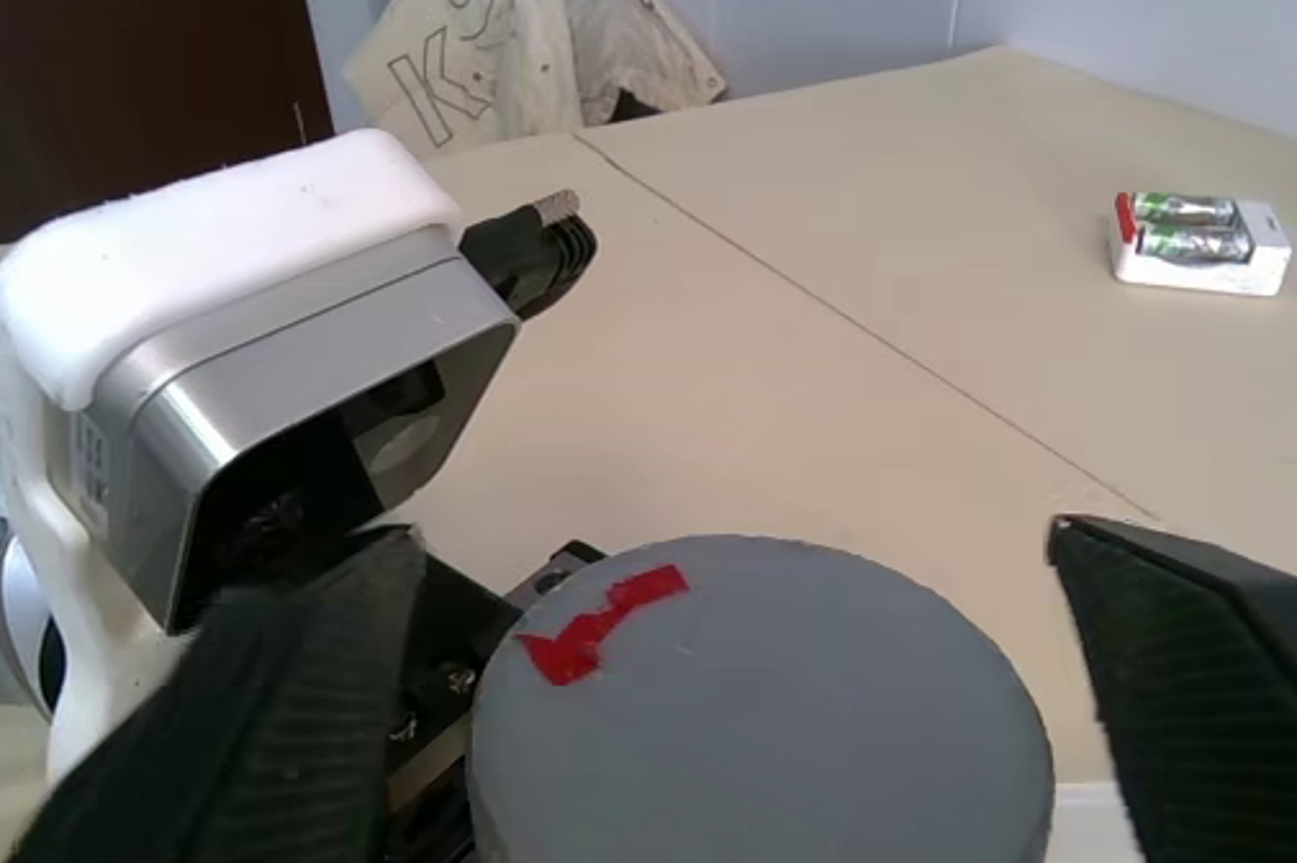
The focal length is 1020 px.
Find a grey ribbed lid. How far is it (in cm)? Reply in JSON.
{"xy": [766, 833], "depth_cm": 7.3}
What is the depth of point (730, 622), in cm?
8.9
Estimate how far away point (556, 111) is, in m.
1.21
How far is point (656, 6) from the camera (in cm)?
115.3
